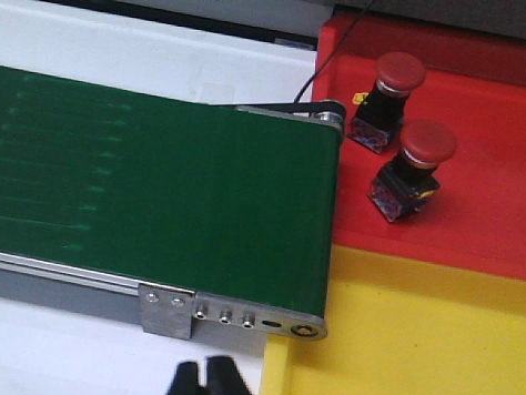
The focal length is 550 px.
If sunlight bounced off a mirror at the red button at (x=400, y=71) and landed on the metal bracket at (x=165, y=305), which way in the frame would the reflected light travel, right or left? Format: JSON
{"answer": "left"}
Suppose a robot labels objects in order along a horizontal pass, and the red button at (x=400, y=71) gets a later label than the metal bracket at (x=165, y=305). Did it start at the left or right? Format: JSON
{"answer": "left"}
